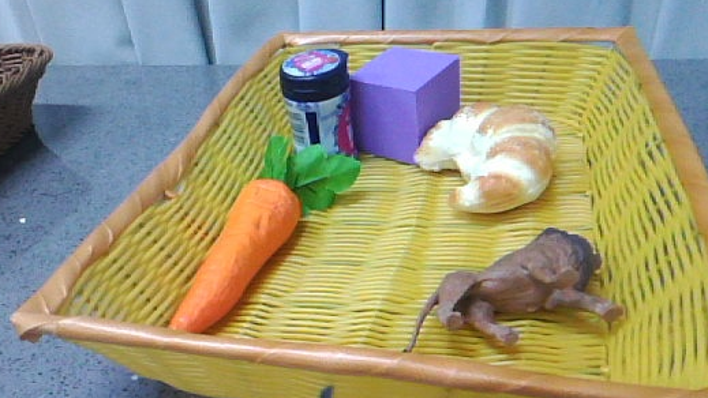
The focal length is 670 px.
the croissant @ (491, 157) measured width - 94 millimetres
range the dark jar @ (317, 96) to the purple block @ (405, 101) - 63 millimetres
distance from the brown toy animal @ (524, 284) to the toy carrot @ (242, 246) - 153 millimetres
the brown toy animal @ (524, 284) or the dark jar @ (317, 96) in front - The brown toy animal
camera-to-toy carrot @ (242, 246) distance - 380 millimetres
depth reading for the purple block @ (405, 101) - 465 millimetres
